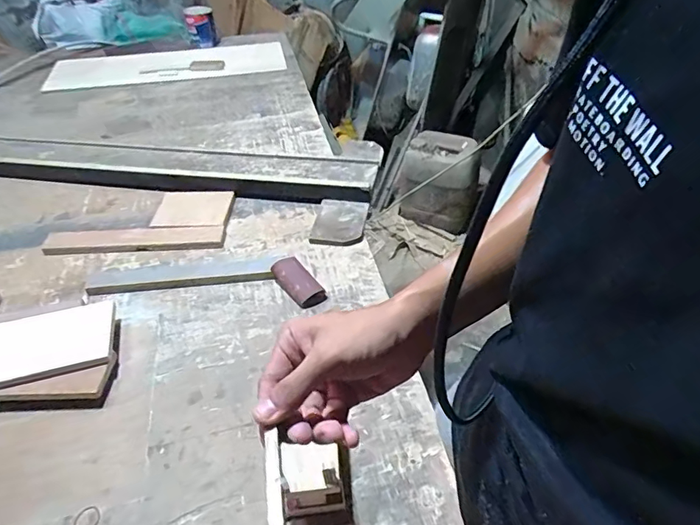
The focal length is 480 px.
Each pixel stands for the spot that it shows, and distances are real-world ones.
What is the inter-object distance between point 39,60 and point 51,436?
1498 mm

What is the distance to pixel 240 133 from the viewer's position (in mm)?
1349

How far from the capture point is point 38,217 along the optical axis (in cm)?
107.2

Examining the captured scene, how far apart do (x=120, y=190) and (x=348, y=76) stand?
4.515 ft

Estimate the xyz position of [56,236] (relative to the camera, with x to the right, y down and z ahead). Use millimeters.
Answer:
(-624, -56, 1020)

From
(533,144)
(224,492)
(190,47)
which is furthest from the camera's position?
(190,47)

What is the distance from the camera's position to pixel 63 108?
149.8 centimetres

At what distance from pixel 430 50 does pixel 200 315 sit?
1.480 meters

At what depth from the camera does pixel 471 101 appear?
2.133 m

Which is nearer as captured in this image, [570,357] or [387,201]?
[570,357]

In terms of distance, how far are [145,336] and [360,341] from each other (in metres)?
0.634

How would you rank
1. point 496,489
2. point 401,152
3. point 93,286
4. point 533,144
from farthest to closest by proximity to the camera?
point 401,152
point 533,144
point 93,286
point 496,489

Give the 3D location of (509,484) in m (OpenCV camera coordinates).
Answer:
(0.117, 0.162, 0.352)

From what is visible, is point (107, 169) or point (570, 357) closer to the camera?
point (570, 357)

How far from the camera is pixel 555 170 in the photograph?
0.287 metres

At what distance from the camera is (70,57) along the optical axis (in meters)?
1.786

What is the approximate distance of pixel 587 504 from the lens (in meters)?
0.278

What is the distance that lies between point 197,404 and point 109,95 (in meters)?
1.241

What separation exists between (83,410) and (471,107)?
1.938m

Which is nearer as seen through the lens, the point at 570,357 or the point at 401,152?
the point at 570,357

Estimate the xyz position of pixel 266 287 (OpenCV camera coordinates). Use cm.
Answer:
(-16.0, 4.9, 91.7)

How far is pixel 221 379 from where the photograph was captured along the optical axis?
770 millimetres

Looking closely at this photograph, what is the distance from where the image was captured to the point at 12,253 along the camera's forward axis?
100.7cm
